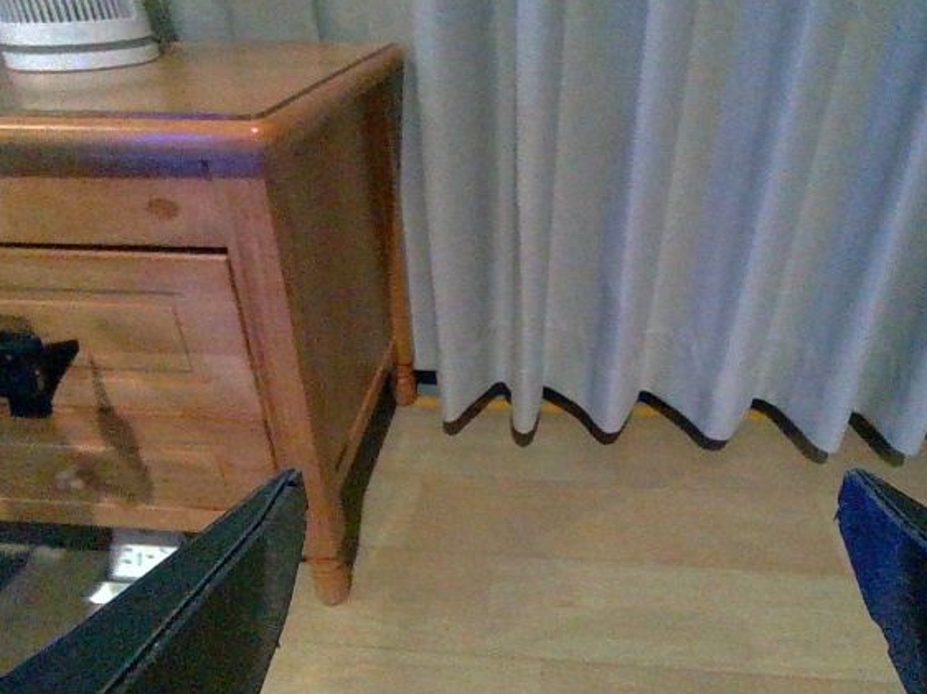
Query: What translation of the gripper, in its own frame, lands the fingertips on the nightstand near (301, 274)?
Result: 17.4 cm to the left, 13.4 cm down, 38.8 cm forward
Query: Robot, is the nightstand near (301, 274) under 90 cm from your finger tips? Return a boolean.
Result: true
